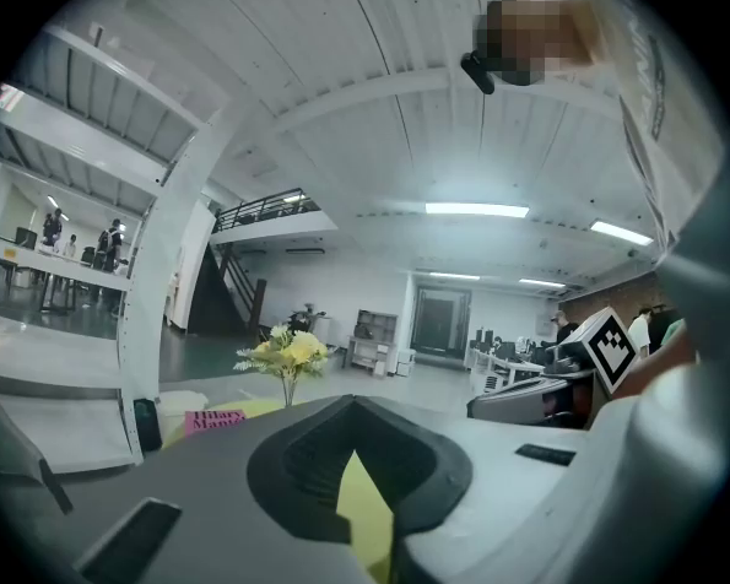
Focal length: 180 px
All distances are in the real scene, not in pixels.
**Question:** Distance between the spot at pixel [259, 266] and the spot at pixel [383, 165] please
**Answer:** 16.6 feet.

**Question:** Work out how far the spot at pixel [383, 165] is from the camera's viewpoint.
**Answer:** 6.5 feet.

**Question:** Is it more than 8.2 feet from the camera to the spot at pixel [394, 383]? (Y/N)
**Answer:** Y.

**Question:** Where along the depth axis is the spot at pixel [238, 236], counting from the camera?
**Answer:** 14.9 feet.

